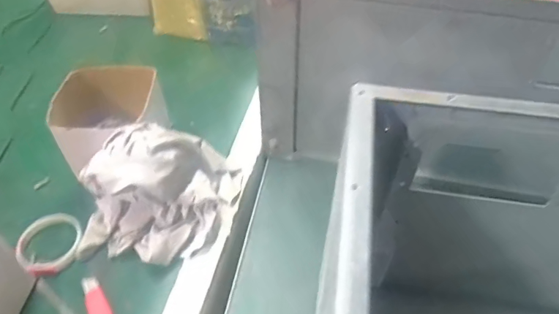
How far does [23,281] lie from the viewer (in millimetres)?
554

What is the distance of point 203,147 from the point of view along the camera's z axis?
666mm

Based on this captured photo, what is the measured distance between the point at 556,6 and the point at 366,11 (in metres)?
0.194

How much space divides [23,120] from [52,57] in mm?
186

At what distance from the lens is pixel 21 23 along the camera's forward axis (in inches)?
39.56

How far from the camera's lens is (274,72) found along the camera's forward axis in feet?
1.961

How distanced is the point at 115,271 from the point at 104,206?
91mm

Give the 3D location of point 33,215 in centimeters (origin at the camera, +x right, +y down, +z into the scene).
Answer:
(-35.1, 8.3, 64.4)

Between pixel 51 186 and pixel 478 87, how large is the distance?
62.6cm

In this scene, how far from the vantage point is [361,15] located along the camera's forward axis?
0.535m

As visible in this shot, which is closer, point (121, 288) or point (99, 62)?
point (121, 288)

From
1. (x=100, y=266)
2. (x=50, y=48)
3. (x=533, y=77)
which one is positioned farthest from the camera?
(x=50, y=48)

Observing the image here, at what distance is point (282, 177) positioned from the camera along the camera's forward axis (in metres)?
0.686

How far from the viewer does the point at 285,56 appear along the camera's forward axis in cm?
58.0

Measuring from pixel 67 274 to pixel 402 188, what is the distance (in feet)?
1.448

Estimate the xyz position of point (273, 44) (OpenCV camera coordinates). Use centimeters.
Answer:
(-0.8, -14.1, 56.5)

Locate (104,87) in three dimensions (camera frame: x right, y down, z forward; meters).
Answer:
(-0.271, -0.107, 0.698)

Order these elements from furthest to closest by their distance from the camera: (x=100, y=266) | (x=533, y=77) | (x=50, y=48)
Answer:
(x=50, y=48) > (x=100, y=266) > (x=533, y=77)

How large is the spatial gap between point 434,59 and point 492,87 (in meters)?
0.081

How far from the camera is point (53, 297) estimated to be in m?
0.571

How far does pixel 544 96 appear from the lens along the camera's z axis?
546 millimetres

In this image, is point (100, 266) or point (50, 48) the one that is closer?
point (100, 266)

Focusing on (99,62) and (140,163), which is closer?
(140,163)
